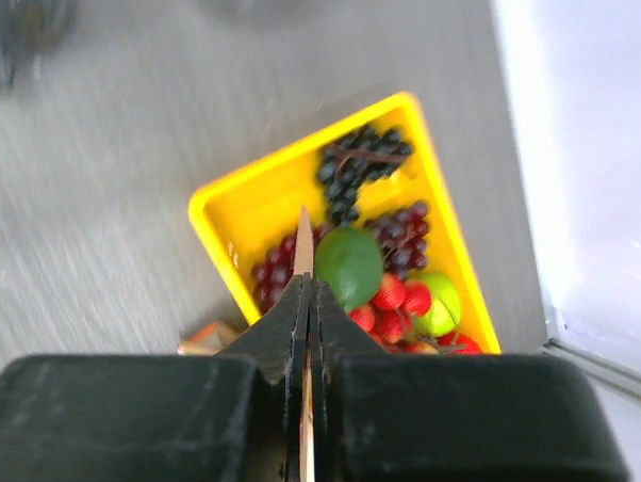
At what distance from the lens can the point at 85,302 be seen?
1.280 feet

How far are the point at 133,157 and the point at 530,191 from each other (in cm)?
51.0

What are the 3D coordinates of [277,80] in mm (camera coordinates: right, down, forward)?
(-44, -165, 427)

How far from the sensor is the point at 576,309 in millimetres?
618

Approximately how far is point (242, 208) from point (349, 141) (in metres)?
0.13

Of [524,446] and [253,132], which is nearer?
[524,446]

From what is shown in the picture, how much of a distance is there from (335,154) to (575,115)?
320mm

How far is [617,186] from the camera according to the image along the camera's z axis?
49.9cm

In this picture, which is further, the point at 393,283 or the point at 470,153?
the point at 470,153

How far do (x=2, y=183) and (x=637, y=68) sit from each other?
62.5 centimetres

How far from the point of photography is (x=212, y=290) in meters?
0.43

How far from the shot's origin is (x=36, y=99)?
1.154 ft

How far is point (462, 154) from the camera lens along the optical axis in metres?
0.53

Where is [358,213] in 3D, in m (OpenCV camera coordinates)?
(0.042, -0.030, 0.464)

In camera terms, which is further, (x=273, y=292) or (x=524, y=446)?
(x=273, y=292)

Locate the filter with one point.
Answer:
(303, 239)

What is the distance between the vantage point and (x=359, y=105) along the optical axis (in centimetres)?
46.5

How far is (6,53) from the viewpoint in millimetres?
340
